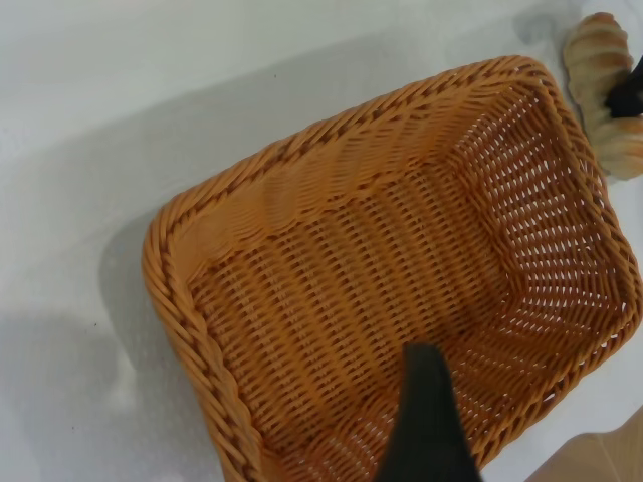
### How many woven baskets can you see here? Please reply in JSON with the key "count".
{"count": 1}

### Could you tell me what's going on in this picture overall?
An empty orange-brown woven basket sits at an angle on a pale surface. A bread-like item with something black against it is at the upper right, and a smooth brown object peeks in at the lower right. A blurry dark shape sticks up from the bottom edge, close to the camera.

### which one closer to camera, the bread seen at (603, 90) or the spot at (281, 130)?
The spot at (281, 130)

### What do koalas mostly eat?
Koalas mostly eat eucalyptus leaves.

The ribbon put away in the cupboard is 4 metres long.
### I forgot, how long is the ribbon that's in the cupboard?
The ribbon in the cupboard is 4 metres long.

### How far off is the spot at (604, 149) from whoever took this picture?
51.0 cm

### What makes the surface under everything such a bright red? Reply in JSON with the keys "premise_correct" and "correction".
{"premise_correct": false, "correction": "The surface is not bright red; it is a pale whitish grey."}

